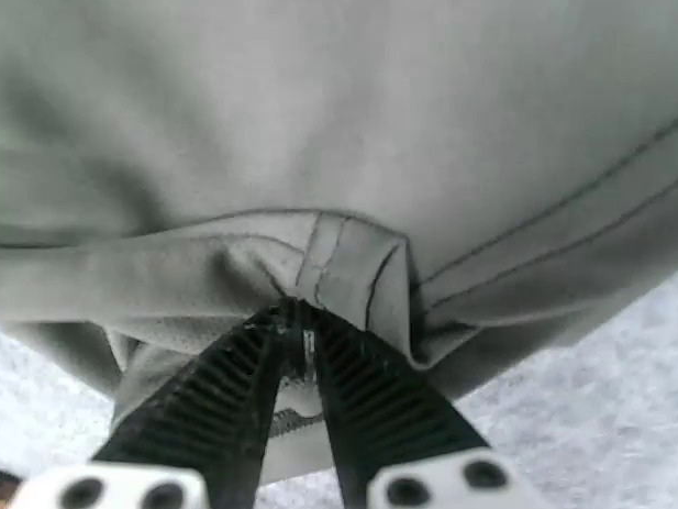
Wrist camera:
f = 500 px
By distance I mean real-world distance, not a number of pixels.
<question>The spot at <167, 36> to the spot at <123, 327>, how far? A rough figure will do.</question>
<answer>8 centimetres.</answer>
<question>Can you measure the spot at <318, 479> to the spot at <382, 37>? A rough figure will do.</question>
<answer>19 centimetres.</answer>
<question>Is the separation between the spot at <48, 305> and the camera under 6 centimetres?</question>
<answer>Nope.</answer>
